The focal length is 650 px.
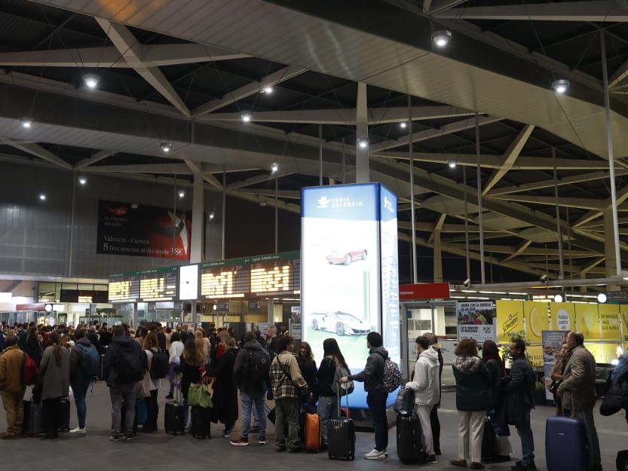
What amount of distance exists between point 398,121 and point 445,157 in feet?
10.7

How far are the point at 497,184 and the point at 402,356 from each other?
593 inches

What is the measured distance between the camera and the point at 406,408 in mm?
8068

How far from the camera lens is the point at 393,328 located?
10.9m

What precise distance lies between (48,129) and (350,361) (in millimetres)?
11463

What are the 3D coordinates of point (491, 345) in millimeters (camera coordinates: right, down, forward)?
(2128, 1321, 7991)

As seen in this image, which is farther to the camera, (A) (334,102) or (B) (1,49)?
(A) (334,102)

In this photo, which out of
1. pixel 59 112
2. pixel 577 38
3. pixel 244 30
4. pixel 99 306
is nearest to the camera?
pixel 244 30

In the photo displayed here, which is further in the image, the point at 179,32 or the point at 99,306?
the point at 99,306

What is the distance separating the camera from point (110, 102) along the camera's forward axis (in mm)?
17832

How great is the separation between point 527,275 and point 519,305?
1469 inches

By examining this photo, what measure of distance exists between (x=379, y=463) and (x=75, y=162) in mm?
23315

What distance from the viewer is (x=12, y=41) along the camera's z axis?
47.7 feet

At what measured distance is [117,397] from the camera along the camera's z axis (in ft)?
30.2

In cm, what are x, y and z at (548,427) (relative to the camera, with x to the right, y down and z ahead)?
(254, 209, 729)

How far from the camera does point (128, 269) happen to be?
2917cm

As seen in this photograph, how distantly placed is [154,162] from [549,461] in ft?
74.0

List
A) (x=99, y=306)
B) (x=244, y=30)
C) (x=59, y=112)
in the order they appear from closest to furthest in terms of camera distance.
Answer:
(x=244, y=30) → (x=59, y=112) → (x=99, y=306)

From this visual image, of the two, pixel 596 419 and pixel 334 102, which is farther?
pixel 334 102

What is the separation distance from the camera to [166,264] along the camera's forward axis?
30.7 metres

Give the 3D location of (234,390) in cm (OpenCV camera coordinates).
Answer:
(-118, 230, 957)

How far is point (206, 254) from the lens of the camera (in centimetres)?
3038

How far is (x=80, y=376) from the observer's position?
31.1ft
